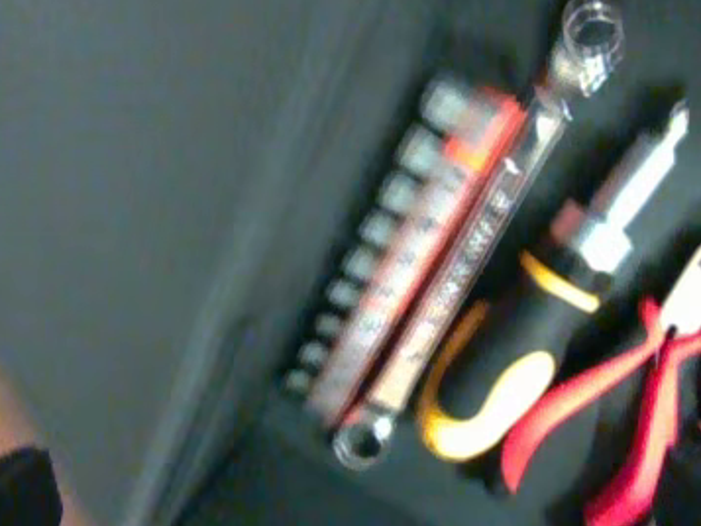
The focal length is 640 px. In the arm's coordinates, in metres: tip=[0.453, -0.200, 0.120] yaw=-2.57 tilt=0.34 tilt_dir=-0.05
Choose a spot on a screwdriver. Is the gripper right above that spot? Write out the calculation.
Screwdriver: at (491, 371)
Where the gripper would land: (455, 274)
Offset right in the picture: about 0.014 m
Offset up in the picture: about -0.027 m
Picture right, in the arm's axes = (cos(yaw), sin(yaw)) = (cos(-2.57), sin(-2.57)) = (-0.841, -0.541)
Picture up, in the arm's axes = (-sin(yaw), cos(yaw)) = (0.541, -0.841)
Move = offset right * picture right + offset up * picture up = 0.014 * (-0.841, -0.541) + (-0.027) * (0.541, -0.841) = (-0.026, 0.015) m
New position = tip + move = (0.453, -0.200) + (-0.026, 0.015) = (0.427, -0.185) m
Distance to move = sqrt((-0.026)^2 + 0.015^2) = 0.030 m
Lined up (within 0.02 m)? 0.030 >= 0.02, so no
